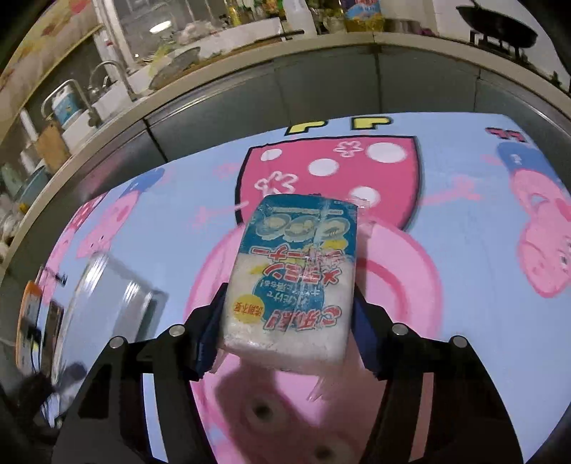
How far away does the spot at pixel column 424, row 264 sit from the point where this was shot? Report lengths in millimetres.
About 125 mm from the camera.
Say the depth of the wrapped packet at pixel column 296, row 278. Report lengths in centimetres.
It's 10.2 cm away.
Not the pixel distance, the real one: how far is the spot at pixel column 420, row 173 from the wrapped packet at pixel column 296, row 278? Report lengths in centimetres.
15.7 cm or so.
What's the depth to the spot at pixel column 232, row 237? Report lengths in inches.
About 7.2 in.
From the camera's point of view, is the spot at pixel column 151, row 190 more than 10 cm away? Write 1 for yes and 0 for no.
1
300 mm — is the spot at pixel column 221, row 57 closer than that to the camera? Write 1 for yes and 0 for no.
0
